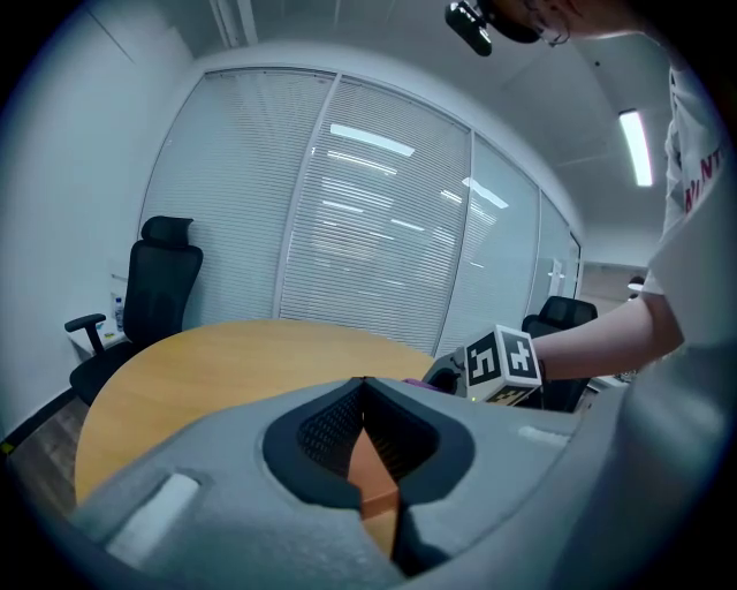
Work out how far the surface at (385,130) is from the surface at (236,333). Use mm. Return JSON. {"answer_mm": 1415}
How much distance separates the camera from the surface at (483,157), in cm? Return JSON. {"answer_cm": 109.1}
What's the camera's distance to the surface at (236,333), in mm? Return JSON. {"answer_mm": 548}
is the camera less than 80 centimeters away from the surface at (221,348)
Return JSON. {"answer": true}
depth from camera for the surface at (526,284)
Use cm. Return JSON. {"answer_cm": 140.6}
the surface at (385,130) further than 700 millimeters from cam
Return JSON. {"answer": true}
